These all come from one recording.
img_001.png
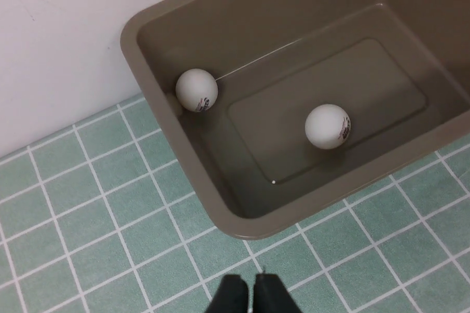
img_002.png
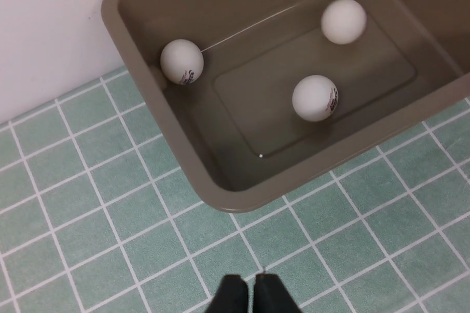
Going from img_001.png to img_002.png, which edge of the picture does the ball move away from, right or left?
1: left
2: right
1
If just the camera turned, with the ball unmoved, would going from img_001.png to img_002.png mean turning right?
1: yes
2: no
2
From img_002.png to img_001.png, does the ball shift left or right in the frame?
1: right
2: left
2
